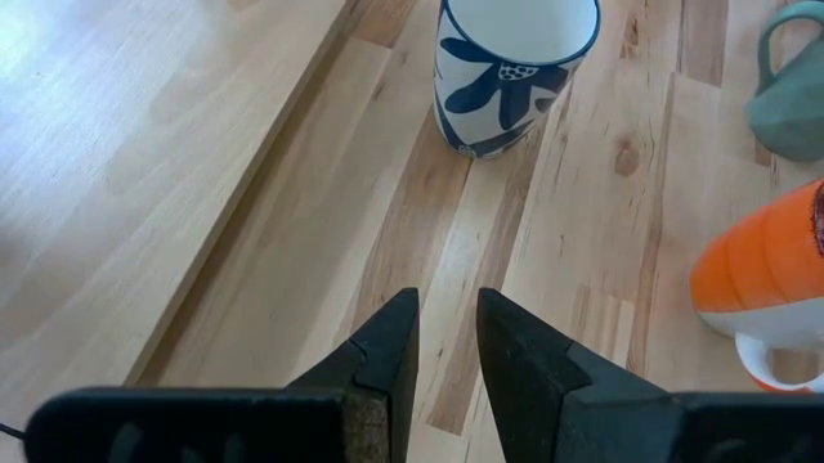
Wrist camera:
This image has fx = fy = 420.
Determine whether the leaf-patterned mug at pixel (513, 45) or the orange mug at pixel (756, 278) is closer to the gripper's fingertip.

The leaf-patterned mug

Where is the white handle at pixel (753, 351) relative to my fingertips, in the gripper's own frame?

Right by 7.0 inches, down by 3.3 inches and forward by 3.9 inches

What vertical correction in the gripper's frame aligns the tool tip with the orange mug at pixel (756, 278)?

Down by 1.6 inches

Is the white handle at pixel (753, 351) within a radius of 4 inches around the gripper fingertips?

No

